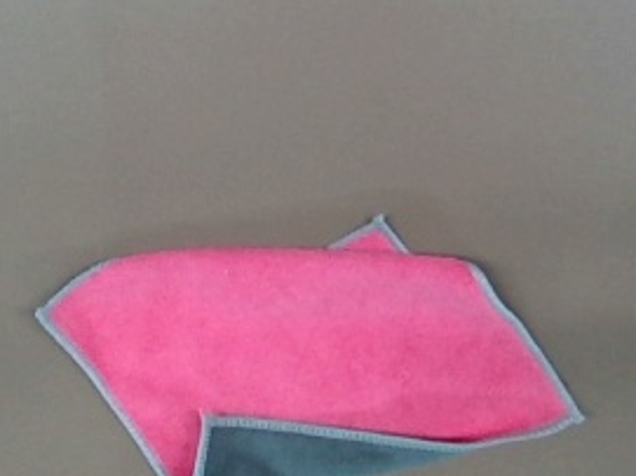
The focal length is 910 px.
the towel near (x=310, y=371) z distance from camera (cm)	56.1
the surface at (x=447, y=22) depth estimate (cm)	51.1
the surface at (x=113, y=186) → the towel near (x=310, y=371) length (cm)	16.4
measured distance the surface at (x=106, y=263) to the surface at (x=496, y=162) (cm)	23.8
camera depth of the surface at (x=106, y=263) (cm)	54.1
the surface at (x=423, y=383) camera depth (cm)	56.3
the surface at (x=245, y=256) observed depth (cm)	53.7
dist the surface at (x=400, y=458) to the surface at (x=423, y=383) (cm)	4.8
